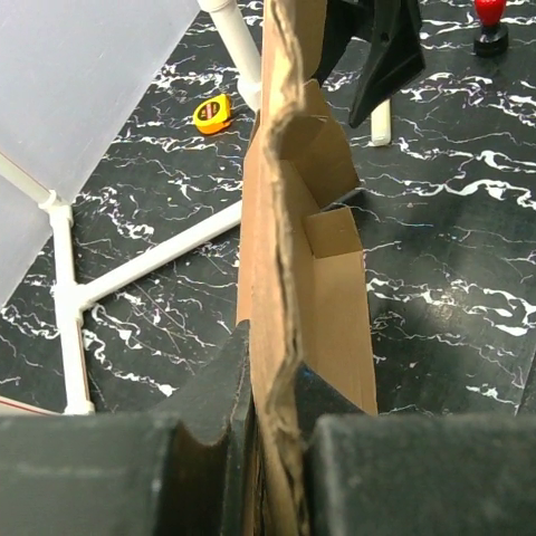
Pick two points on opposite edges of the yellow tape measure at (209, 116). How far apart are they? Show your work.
True span ≈ 5.7 cm
Edge pixels: (195, 123), (229, 109)
Span in pixels = √((229 − 195)² + (123 − 109)²) = 37 px
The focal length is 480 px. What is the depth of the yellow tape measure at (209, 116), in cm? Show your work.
Distance = focal length × true span / span in pixels = 480 × 5.7 / 37 = 73.9 cm
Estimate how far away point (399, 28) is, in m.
0.376
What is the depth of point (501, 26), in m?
0.594
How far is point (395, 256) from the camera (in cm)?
53.1
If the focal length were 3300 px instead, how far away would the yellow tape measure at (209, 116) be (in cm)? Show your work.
Distance = focal length × true span / span in pixels = 3300 × 5.7 / 37 = 508.4 cm
